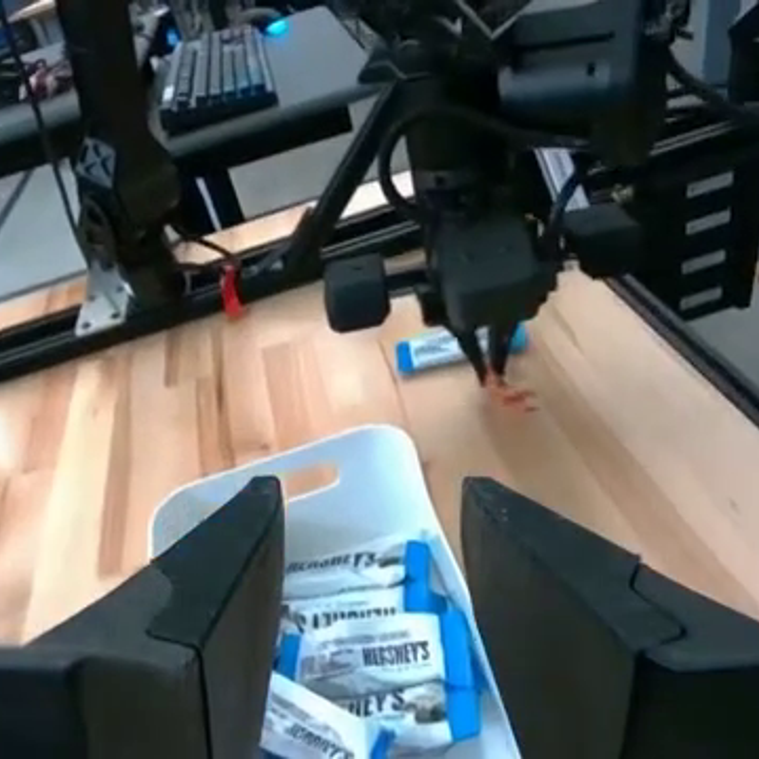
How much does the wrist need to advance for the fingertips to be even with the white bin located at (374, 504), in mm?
Along the tool axis, the white bin located at (374, 504) sits beyond the tool tip by 232 millimeters.

